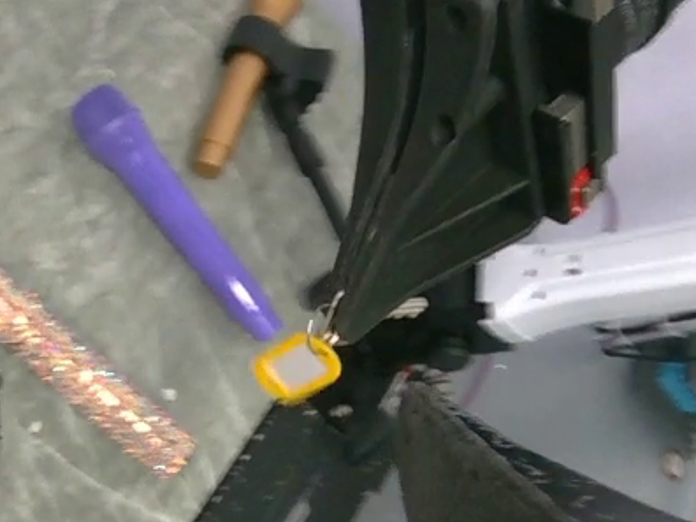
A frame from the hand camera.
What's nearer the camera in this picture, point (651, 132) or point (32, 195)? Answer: Point (32, 195)
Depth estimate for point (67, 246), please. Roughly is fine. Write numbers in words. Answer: Fifty-four centimetres
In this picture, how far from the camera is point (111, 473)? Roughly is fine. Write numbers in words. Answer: Fifty-one centimetres
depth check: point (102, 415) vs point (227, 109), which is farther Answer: Point (227, 109)
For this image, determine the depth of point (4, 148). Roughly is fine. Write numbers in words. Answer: Fifty-three centimetres
